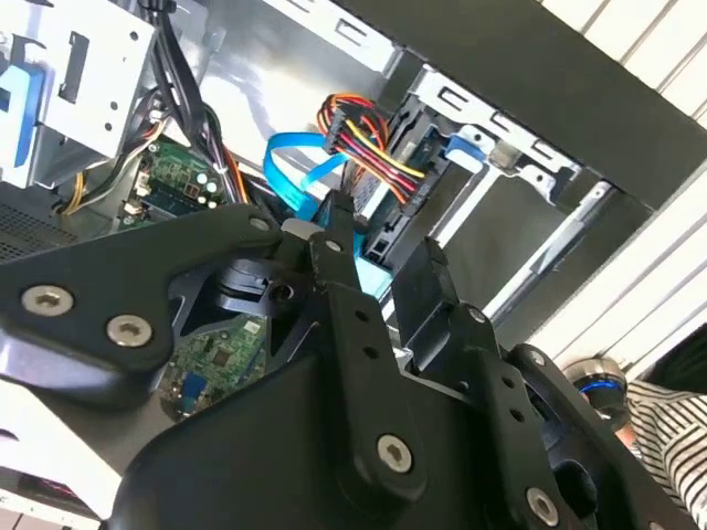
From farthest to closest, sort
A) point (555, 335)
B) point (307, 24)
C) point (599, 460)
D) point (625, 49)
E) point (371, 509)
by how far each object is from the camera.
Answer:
point (555, 335)
point (625, 49)
point (307, 24)
point (599, 460)
point (371, 509)

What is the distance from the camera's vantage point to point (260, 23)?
310mm

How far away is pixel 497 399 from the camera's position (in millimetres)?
90

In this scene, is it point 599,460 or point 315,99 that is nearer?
point 599,460

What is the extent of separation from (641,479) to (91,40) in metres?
0.226

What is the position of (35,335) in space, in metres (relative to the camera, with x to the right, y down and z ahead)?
(-0.045, 0.010, 0.061)

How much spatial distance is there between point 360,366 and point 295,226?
5.8 cm

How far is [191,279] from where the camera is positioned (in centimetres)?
9.0

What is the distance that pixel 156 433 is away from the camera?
6.8 centimetres

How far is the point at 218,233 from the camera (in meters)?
0.101

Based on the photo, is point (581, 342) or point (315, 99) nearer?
point (315, 99)

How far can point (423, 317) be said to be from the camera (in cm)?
13.2

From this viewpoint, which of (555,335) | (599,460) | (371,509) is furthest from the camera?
(555,335)

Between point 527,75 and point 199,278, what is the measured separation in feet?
0.469

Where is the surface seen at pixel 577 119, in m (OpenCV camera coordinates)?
(0.089, -0.056, 0.172)

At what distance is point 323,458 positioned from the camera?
0.223 ft

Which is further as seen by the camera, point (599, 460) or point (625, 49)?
point (625, 49)

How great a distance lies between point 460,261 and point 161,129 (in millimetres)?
242

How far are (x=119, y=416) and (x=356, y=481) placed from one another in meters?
0.038

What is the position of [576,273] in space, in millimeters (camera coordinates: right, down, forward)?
(106, 6, 206)

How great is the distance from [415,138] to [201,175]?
0.658 ft

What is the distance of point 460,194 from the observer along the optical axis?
0.692ft

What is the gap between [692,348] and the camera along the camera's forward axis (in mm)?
673
